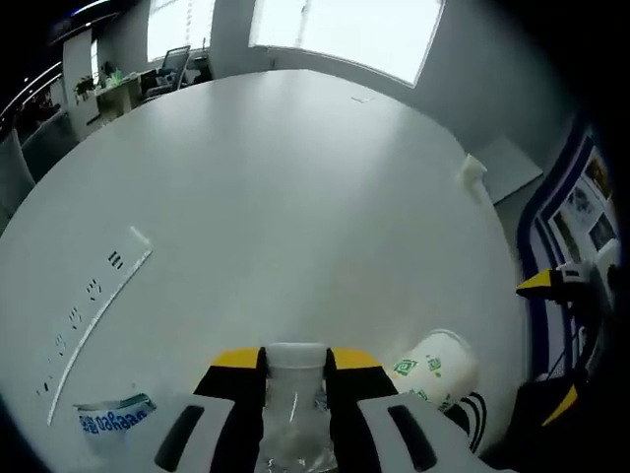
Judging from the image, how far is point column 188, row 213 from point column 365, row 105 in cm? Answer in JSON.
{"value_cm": 63.4}
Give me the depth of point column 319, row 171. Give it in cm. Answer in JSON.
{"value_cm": 28.0}
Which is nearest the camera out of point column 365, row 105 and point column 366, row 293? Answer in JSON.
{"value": "point column 366, row 293"}
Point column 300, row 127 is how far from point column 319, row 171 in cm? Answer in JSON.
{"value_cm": 14.9}
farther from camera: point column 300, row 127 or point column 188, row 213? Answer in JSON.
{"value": "point column 300, row 127"}
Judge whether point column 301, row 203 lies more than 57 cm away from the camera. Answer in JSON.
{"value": false}
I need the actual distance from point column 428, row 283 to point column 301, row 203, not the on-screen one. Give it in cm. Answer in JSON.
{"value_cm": 17.6}
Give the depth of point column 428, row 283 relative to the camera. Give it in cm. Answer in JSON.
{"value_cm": 20.9}
